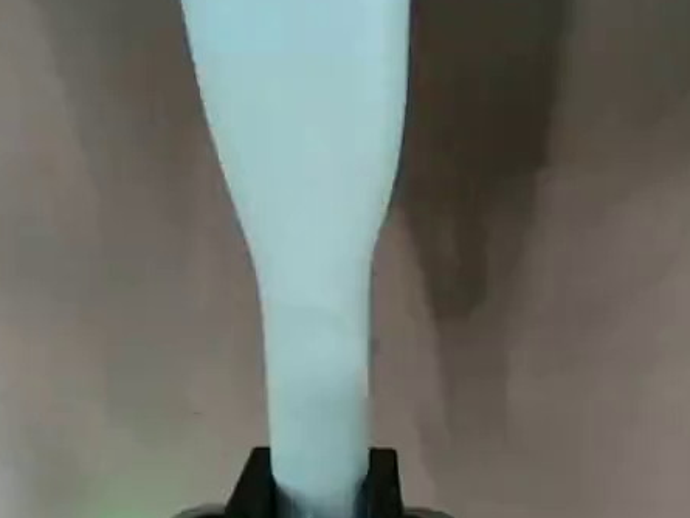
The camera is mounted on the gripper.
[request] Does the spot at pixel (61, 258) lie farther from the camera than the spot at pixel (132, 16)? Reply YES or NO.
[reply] YES.
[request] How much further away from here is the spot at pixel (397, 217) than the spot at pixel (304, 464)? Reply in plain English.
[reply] Estimated 2.7 inches.
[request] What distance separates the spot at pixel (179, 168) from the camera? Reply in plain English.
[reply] It's 7.5 inches away.
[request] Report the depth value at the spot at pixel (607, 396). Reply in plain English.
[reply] That's 8.9 inches.
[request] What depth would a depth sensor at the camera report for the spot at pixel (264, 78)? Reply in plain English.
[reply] Its depth is about 3.7 inches.
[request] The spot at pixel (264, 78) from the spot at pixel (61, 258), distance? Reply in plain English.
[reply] My estimate is 6.0 inches.
